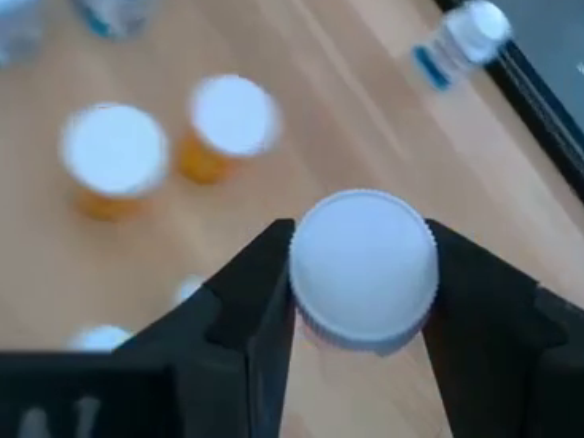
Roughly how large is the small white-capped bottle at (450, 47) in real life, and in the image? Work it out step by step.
Physical size ≈ 8.4 cm
Edges: (421, 66), (504, 15)
Size in the image = sqrt((504 - 421)^2 + (66 - 15)^2) = 97 px
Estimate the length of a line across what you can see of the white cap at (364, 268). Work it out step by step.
Physical size ≈ 2.7 cm
Edges: (364, 190), (364, 349)
Size in the image = 349 - 190 = 159 px
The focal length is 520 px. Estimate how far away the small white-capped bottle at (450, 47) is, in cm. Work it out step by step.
Distance = focal length * physical size / size in the image = 520 * 8.4 / 97 = 45.0 cm
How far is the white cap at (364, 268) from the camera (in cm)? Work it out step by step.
Distance = focal length * physical size / size in the image = 520 * 2.7 / 159 = 8.8 cm
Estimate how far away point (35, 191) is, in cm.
28.3
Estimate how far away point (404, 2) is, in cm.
52.3
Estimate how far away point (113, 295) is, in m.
0.280
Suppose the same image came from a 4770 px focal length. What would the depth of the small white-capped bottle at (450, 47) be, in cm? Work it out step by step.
Distance = focal length * physical size / size in the image = 4770 * 8.4 / 97 = 413.1 cm
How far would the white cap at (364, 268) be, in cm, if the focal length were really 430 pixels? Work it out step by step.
Distance = focal length * physical size / size in the image = 430 * 2.7 / 159 = 7.3 cm
